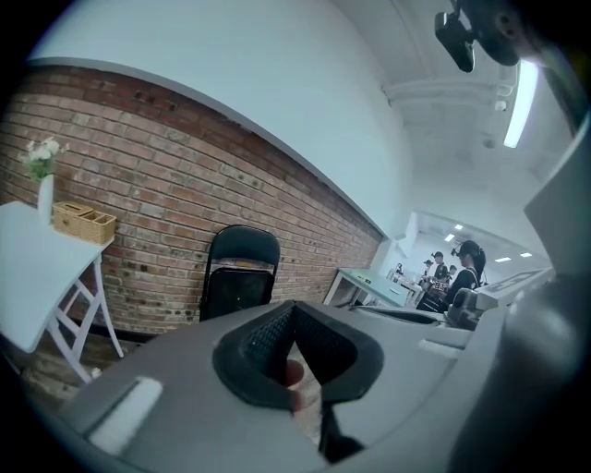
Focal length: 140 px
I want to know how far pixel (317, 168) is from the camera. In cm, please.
Around 77.1 cm.

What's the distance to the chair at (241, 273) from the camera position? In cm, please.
Around 75.0 cm.

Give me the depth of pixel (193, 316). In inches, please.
Around 27.9 in.

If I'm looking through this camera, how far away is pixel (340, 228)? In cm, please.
Around 136.1 cm.

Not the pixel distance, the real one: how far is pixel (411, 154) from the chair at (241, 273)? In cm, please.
Around 320.3 cm.

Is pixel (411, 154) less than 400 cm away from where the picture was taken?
Yes.

